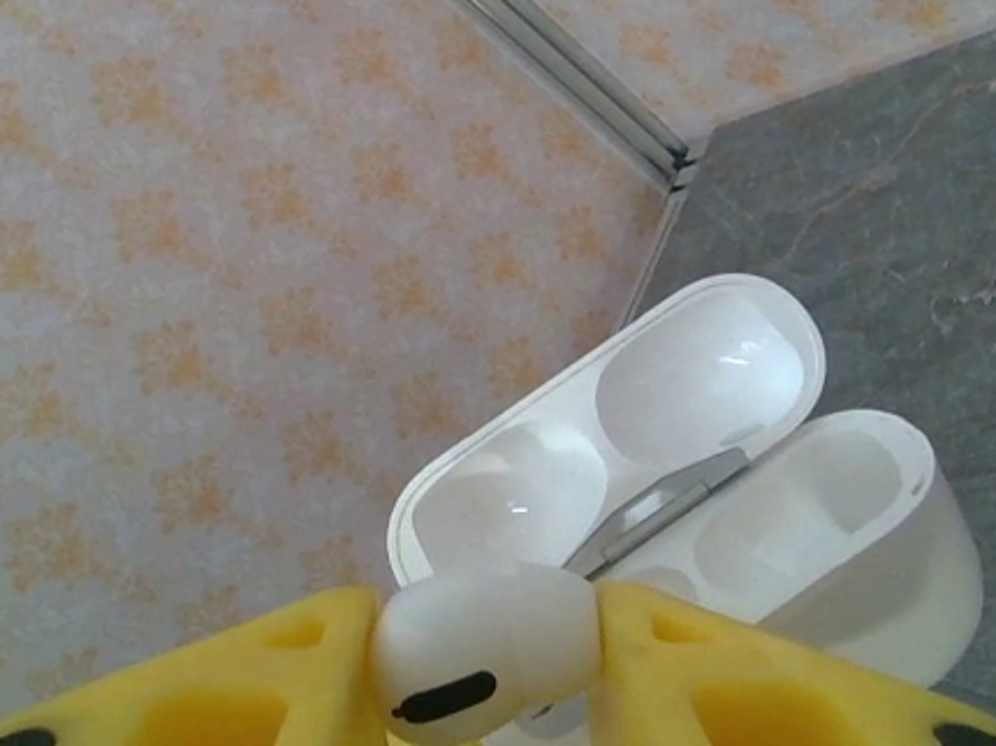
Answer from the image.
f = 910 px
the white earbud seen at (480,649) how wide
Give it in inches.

0.5 inches

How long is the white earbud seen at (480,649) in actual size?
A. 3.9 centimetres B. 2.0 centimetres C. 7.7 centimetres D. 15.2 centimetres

B. 2.0 centimetres

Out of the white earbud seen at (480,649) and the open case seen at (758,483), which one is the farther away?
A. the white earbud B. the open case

B. the open case

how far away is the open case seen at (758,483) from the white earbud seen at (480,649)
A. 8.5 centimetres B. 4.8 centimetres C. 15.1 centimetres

B. 4.8 centimetres

